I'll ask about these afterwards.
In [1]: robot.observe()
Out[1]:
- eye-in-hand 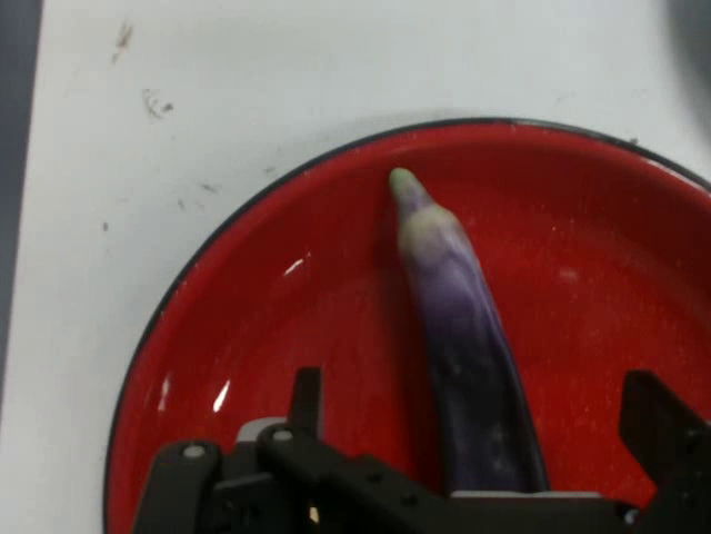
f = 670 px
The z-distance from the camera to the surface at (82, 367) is 27.2 centimetres.
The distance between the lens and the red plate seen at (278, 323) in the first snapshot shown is 25.4 centimetres.
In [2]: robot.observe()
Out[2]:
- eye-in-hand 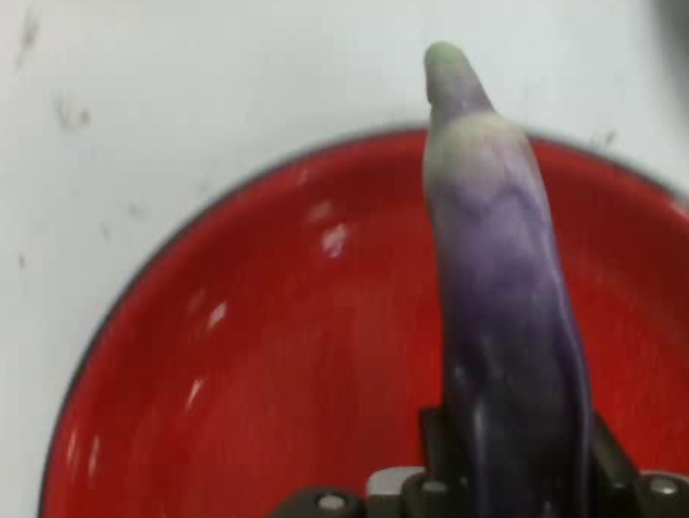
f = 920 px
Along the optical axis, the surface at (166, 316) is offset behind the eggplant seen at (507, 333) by 14.6 centimetres.
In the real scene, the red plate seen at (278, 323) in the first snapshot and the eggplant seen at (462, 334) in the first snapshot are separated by 7.2 centimetres, point to point.
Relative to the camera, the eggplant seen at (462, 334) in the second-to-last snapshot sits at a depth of 22.1 centimetres.
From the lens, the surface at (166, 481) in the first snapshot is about 11.3 centimetres away.
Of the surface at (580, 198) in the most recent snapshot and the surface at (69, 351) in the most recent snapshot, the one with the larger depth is the surface at (69, 351) in the most recent snapshot.
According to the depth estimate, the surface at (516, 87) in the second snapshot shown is 31.4 centimetres from the camera.
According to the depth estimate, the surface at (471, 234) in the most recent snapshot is 15.3 centimetres from the camera.
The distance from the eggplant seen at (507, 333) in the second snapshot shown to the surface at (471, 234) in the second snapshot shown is 1.8 centimetres.
